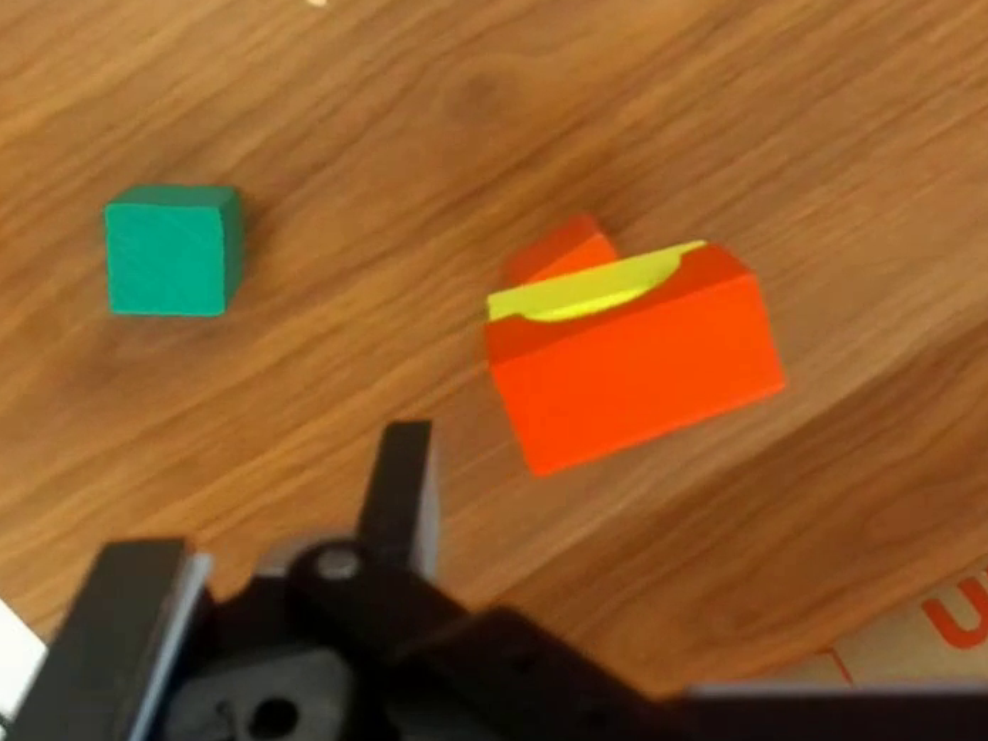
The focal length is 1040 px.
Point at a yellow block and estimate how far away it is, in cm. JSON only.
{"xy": [619, 278], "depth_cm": 25.7}
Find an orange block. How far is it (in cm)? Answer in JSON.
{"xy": [619, 374], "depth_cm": 22.2}
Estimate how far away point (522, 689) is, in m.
0.087
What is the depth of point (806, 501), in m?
0.341
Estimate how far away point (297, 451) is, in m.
0.321
